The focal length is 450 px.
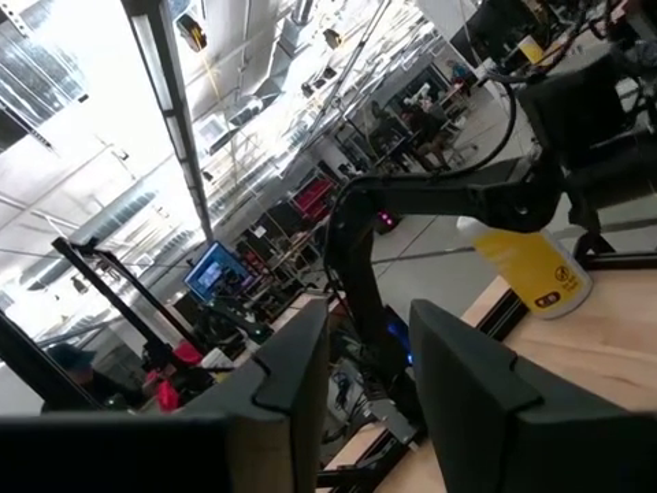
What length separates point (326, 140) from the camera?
539.3 cm

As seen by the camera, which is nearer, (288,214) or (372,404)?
(372,404)

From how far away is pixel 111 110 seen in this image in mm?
3589

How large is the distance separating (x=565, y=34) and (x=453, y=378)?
402.4 cm

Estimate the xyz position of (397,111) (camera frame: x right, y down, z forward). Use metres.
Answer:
(0.837, -1.635, 5.363)

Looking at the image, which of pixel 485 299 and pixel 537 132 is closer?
pixel 537 132

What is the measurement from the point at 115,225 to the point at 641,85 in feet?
17.257

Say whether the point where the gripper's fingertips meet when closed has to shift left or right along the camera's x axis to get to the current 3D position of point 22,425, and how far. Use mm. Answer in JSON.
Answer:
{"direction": "left", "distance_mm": 35}

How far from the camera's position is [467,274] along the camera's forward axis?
11.358ft

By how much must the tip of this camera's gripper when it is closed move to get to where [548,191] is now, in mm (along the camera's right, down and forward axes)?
(192, -69, 298)

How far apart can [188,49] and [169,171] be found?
1698mm

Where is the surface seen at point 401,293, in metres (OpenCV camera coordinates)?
(0.712, 0.458, 4.331)

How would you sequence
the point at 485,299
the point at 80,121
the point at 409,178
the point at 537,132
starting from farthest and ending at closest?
the point at 80,121, the point at 485,299, the point at 409,178, the point at 537,132

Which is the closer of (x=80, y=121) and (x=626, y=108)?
(x=626, y=108)

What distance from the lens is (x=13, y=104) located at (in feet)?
7.435

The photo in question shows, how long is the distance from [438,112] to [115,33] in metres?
3.720

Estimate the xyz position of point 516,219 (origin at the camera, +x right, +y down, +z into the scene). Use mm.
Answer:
(186, -27, 437)

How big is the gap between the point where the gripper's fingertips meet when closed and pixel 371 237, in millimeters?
509

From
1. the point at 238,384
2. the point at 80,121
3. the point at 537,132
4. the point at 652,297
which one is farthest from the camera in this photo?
the point at 80,121

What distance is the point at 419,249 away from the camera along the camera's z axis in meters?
4.935

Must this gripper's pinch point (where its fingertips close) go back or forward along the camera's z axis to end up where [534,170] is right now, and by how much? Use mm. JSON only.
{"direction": "forward", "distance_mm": 296}

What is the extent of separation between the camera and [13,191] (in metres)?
3.713

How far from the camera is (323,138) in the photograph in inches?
212.28

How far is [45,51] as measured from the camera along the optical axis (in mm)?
2229

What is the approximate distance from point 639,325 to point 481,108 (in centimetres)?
517.3

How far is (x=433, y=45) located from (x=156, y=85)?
3.782m

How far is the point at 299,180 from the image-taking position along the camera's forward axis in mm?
5389
